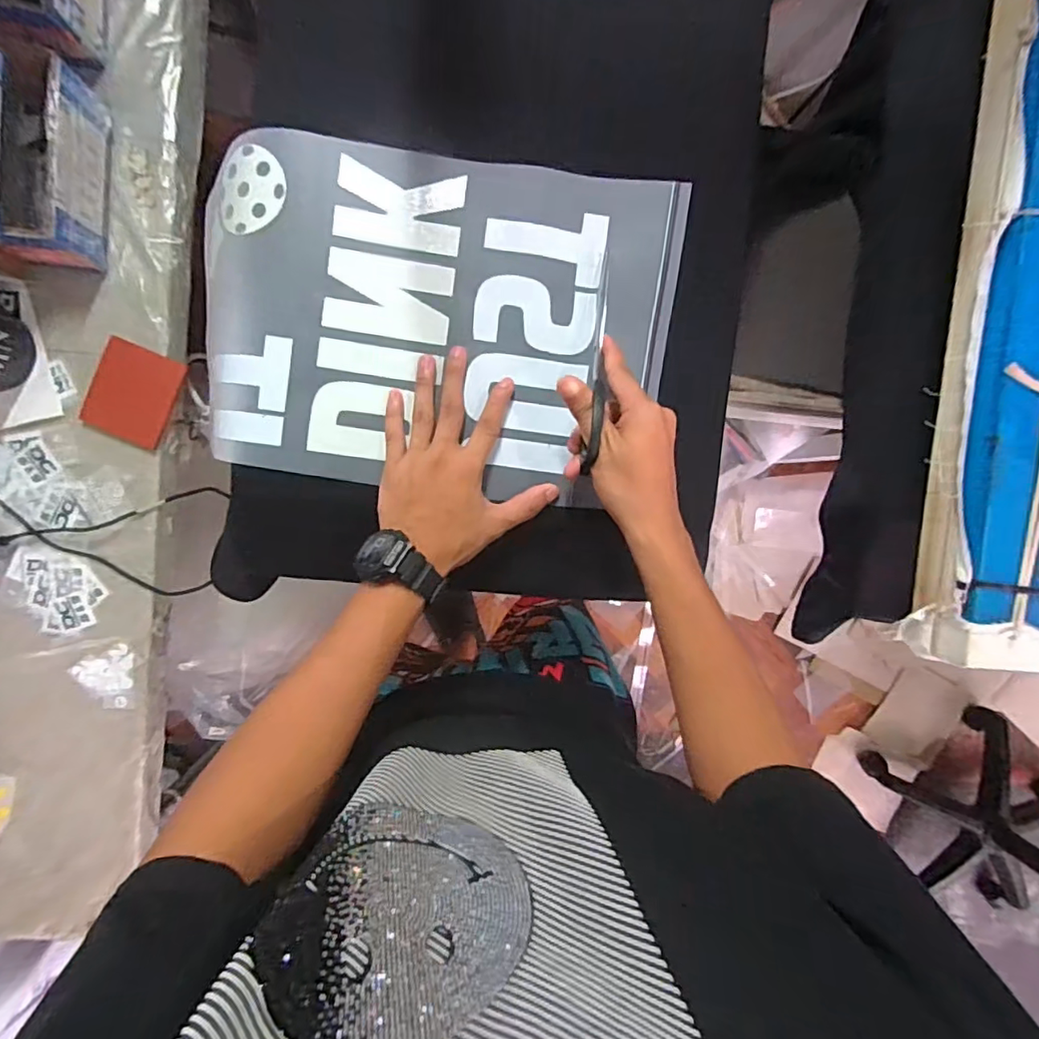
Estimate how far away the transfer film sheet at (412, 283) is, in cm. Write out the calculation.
Edges: (206, 313), (671, 313)
Actual size ≈ 38.3 cm
Size in the image = 671 - 206 = 465 px
Focal length ≈ 560 px
Distance = focal length · actual size / size in the image = 560 · 38.3 / 465 = 46.1 cm
